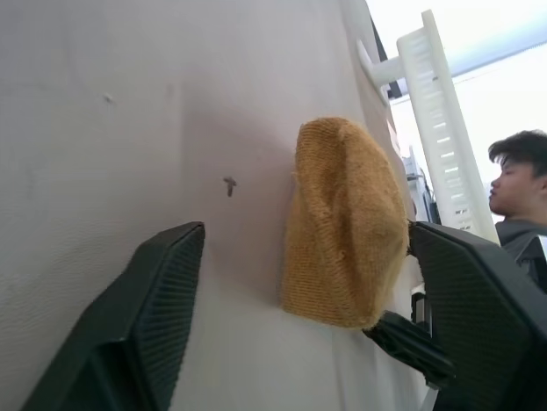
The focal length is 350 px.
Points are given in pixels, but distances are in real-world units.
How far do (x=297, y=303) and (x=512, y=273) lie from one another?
81mm

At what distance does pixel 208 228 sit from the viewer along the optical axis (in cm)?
11.4

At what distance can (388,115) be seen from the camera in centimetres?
62.1

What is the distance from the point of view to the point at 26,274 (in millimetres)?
66

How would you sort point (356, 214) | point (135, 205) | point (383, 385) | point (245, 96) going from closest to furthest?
point (135, 205)
point (356, 214)
point (245, 96)
point (383, 385)

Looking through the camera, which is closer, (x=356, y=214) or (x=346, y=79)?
(x=356, y=214)

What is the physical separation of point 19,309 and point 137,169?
0.04 m

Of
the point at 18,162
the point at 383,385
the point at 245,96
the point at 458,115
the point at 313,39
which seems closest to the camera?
the point at 18,162

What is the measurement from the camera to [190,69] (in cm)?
12.8

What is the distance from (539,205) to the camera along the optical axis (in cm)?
90.9

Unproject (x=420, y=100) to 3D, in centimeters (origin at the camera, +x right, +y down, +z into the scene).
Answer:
(17.3, -12.4, 40.8)

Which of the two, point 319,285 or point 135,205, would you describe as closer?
point 135,205

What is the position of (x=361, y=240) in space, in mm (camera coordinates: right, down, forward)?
(28, 11, 113)

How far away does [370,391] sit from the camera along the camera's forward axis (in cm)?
21.2

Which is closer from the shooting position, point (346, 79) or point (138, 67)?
point (138, 67)

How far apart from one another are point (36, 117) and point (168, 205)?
3.9 cm

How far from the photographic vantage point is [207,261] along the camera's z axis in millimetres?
109

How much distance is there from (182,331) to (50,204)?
0.132 ft

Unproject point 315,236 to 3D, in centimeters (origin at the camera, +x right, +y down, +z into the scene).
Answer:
(1.5, 1.1, 12.2)

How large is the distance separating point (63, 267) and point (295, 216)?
8.5 centimetres

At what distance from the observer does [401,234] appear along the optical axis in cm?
11.1

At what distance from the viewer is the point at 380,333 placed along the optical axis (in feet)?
0.65

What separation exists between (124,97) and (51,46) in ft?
0.07
